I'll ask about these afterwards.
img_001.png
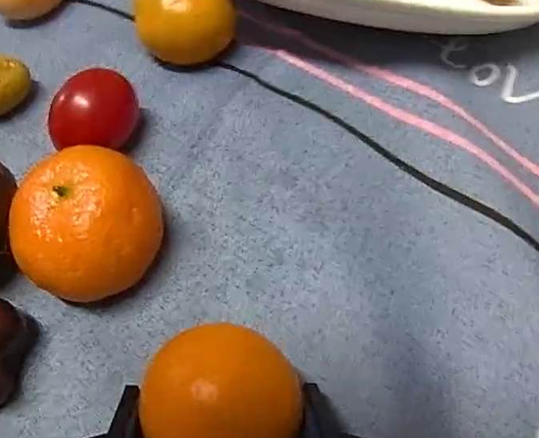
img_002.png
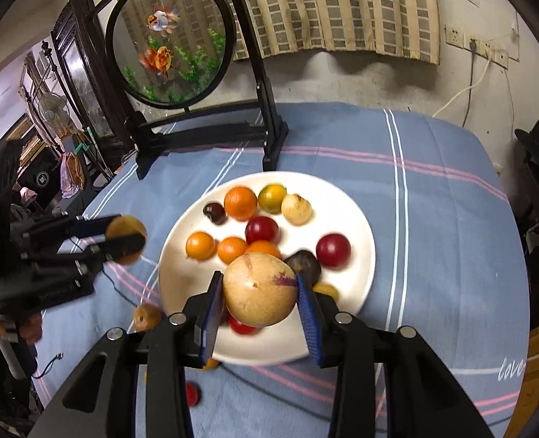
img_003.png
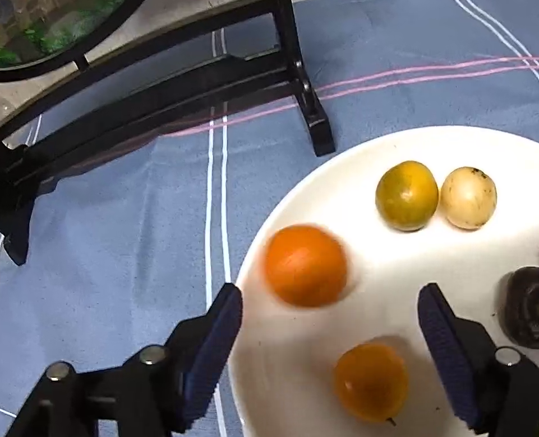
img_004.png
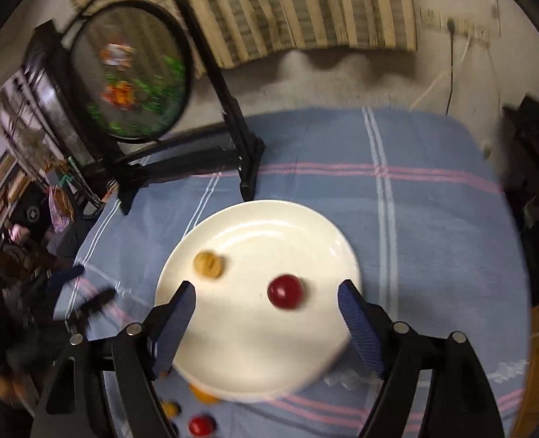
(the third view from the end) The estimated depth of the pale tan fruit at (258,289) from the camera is 98 millimetres.
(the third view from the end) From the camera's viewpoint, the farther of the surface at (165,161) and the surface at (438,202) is the surface at (165,161).
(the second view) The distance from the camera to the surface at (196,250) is 259 millimetres.
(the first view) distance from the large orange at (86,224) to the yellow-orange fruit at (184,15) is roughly 93 millimetres
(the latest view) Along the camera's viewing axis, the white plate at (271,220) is 305 millimetres out.
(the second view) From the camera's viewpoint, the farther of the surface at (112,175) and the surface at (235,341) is the surface at (112,175).
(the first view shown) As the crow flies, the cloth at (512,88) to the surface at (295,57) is 91 millimetres.
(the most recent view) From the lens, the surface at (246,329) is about 237 millimetres away.
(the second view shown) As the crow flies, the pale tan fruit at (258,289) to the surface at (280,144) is 354 millimetres.
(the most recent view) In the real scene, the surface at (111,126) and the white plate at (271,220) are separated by 388 millimetres, point to point.
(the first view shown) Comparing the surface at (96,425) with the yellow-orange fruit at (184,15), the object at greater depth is the yellow-orange fruit at (184,15).
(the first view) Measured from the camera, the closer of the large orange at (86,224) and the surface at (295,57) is the large orange at (86,224).
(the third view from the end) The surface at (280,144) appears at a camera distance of 404 millimetres.
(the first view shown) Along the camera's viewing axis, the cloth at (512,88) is 185 millimetres out.
